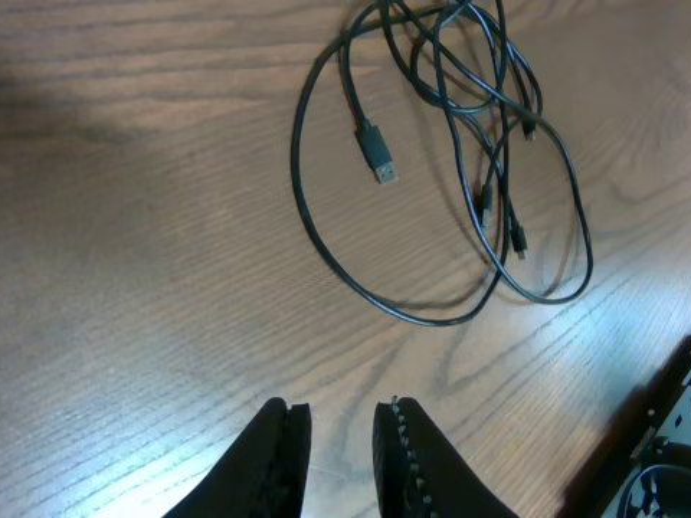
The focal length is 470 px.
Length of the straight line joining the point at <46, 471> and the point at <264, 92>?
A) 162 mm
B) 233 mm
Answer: B) 233 mm
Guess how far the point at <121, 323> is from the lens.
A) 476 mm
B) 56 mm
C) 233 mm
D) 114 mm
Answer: C) 233 mm
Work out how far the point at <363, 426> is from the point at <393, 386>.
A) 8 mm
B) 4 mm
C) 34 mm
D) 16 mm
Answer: C) 34 mm
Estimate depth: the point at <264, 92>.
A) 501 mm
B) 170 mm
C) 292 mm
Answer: C) 292 mm
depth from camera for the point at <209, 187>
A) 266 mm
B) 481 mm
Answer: A) 266 mm
